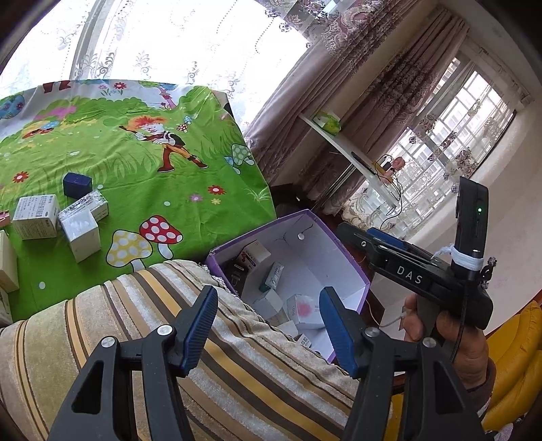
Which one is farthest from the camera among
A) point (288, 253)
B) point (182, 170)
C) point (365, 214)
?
point (365, 214)

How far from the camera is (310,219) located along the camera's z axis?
0.508 meters

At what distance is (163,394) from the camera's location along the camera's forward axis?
43mm

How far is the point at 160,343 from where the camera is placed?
0.216 feet

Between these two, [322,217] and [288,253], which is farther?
[322,217]

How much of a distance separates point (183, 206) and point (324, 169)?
153.7 centimetres

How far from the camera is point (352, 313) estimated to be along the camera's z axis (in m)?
0.087

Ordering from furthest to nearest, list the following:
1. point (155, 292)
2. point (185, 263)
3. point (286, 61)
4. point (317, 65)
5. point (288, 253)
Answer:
point (286, 61) > point (317, 65) > point (288, 253) > point (185, 263) > point (155, 292)

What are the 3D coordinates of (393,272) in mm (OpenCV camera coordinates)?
(93, 28, 132)

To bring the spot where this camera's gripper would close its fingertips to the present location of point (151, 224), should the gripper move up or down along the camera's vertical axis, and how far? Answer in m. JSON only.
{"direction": "up", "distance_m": 0.049}

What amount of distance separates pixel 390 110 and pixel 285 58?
87.4cm

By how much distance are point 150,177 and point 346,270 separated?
473mm

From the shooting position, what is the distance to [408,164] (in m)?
1.309

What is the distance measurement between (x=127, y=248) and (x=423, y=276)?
1.018 feet

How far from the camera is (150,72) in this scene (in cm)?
47.5

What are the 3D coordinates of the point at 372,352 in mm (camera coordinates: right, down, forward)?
(39, 43, 61)

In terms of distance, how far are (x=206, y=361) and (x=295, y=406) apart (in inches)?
2.77

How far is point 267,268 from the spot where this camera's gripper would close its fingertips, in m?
0.335

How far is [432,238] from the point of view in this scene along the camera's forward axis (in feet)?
3.589

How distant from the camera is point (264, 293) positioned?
1.297 feet

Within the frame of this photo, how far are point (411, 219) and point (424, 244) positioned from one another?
32.4cm

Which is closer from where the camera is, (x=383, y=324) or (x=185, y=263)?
(x=185, y=263)

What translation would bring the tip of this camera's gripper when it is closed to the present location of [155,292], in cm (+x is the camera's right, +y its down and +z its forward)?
(-9.8, 1.6, 3.0)

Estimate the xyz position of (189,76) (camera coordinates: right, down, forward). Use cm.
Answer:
(-30.3, -61.2, 59.8)

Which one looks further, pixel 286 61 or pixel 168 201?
pixel 286 61

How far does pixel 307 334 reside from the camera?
400 mm

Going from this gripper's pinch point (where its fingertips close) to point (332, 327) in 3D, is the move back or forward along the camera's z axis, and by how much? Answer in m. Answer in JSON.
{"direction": "back", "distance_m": 0.041}
